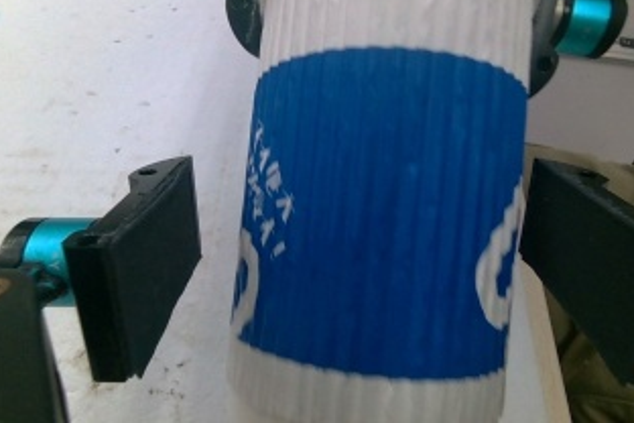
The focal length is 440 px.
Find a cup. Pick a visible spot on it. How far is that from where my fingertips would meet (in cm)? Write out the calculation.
Where the fingertips would meet: at (358, 207), depth: about 11.4 cm
Cup: at (389, 188), depth: about 7.2 cm
Forward = object depth - fingertip depth = 7.2 - 11.4 = -4.2 cm
Right of the fingertips: about 0.1 cm
Down from the fingertips: about -0.6 cm
Straight-line distance = sqrt(forward^2 + right^2 + down^2) = sqrt((-4.2)^2 + 0.1^2 + (-0.6)^2) = 4.2 cm
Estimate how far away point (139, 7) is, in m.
0.28
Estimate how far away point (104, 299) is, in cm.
6.8
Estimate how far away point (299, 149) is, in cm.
7.7
